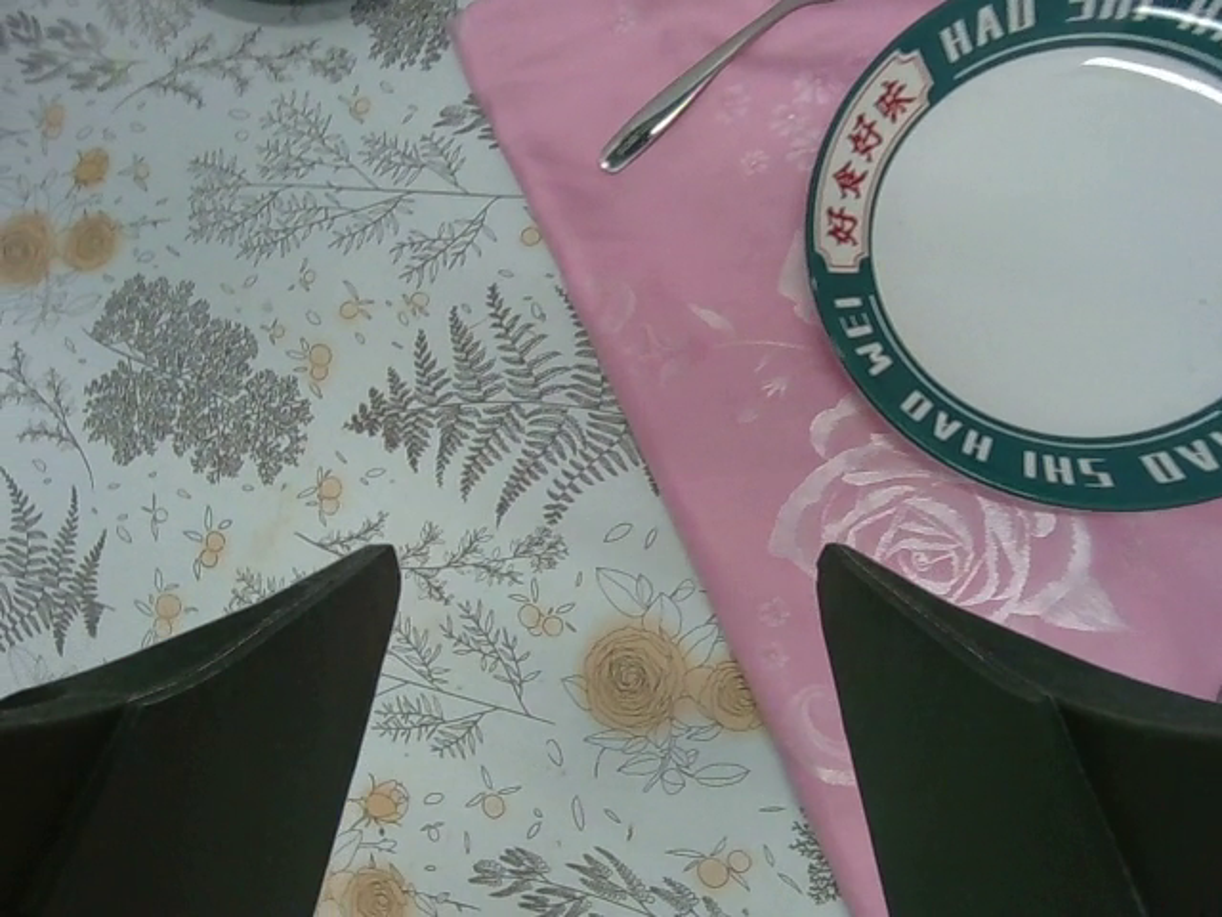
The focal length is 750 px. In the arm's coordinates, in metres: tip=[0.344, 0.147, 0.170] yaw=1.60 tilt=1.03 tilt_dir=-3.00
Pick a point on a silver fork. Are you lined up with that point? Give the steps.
Silver fork: pixel (646, 125)
Going straight down, the gripper lands at: (681, 572)
Gap right in the image ≈ -0.011 m
Gap up in the image ≈ 0.183 m
Image right, in the arm's axes = (cos(yaw), sin(yaw)) = (cos(1.60), sin(1.60)) = (-0.029, 1.000)
Image up, in the arm's axes = (-sin(yaw), cos(yaw)) = (-1.000, -0.029)
Move = gap right × image right + gap up × image up = -0.011 × (-0.029, 1.000) + 0.183 × (-1.000, -0.029) = (-0.183, -0.016) m
New position = tip + move = (0.344, 0.147) + (-0.183, -0.016) = (0.161, 0.131) m
Distance to move = √((-0.183)² + (-0.016)²) = 0.184 m
Lined up (within 0.02 m)? 0.184 ≥ 0.02, so no
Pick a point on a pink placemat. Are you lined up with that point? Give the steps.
Pink placemat: pixel (774, 463)
Going straight down, the gripper lands at: (681, 572)
Gap right in the image ≈ 0.037 m
Gap up in the image ≈ 0.041 m
Image right, in the arm's axes = (cos(yaw), sin(yaw)) = (cos(1.60), sin(1.60)) = (-0.029, 1.000)
Image up, in the arm's axes = (-sin(yaw), cos(yaw)) = (-1.000, -0.029)
Move = gap right × image right + gap up × image up = 0.037 × (-0.029, 1.000) + 0.041 × (-1.000, -0.029) = (-0.042, 0.036) m
New position = tip + move = (0.344, 0.147) + (-0.042, 0.036) = (0.302, 0.183) m
Distance to move = √((-0.042)² + 0.036²) = 0.055 m
Lined up (within 0.02 m)? 0.055 ≥ 0.02, so no
